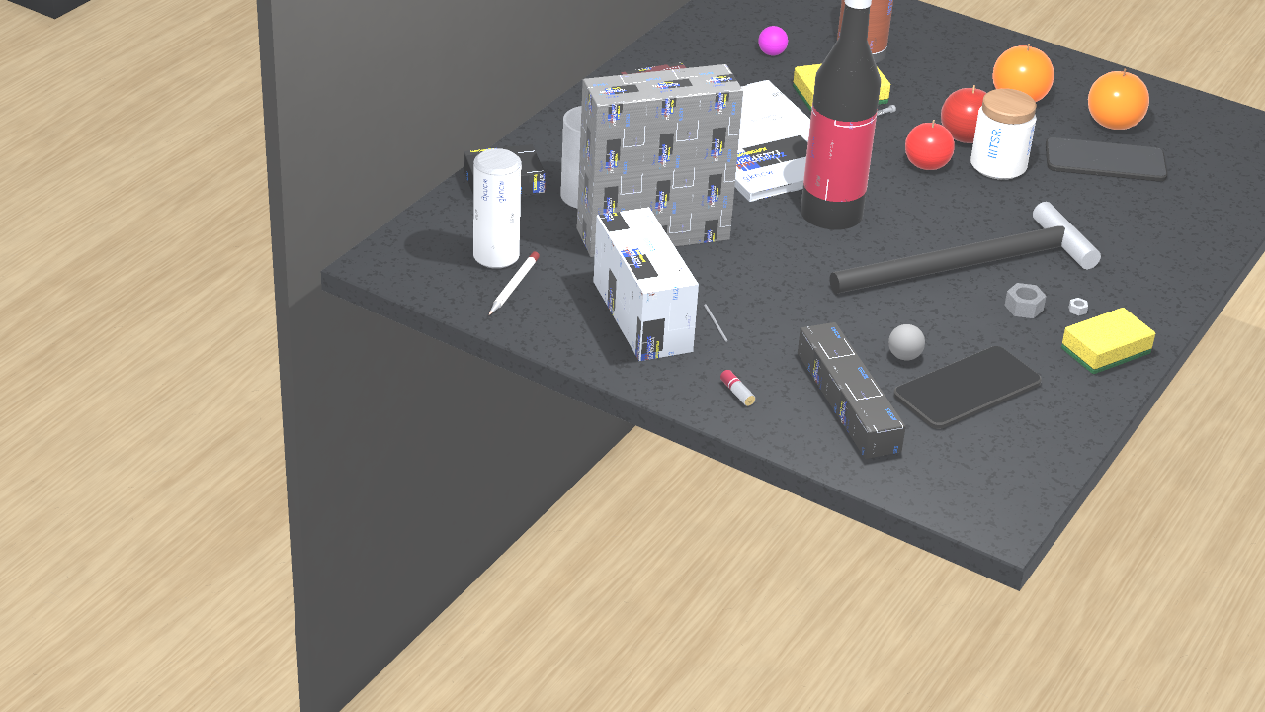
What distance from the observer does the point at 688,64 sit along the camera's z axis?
2.90 meters

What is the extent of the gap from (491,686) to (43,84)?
1.88 metres

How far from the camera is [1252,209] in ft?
8.79

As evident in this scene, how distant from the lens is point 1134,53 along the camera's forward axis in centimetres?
463.4

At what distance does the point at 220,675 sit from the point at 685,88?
115.6 centimetres

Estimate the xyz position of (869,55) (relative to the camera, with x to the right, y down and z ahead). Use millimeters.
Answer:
(271, -344, 2484)

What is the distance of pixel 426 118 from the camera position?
2.64 metres

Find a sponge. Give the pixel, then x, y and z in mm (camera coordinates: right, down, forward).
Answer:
(1108, 340), at (525, -17, 2392)

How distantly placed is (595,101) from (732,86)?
161mm

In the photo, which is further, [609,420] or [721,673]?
[609,420]

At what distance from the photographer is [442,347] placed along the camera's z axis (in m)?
2.88

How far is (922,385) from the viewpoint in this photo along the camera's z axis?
2.35m

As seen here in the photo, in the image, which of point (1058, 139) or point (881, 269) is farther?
point (1058, 139)

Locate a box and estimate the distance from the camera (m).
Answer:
(851,391), 2.285 m

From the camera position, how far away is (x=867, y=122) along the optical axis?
2.52 m

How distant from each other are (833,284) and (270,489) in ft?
4.00

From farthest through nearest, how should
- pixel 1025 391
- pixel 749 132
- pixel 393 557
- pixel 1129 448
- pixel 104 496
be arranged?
1. pixel 1129 448
2. pixel 104 496
3. pixel 393 557
4. pixel 749 132
5. pixel 1025 391

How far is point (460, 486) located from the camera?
3.07m

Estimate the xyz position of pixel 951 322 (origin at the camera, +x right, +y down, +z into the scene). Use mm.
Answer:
(361, -38, 2455)
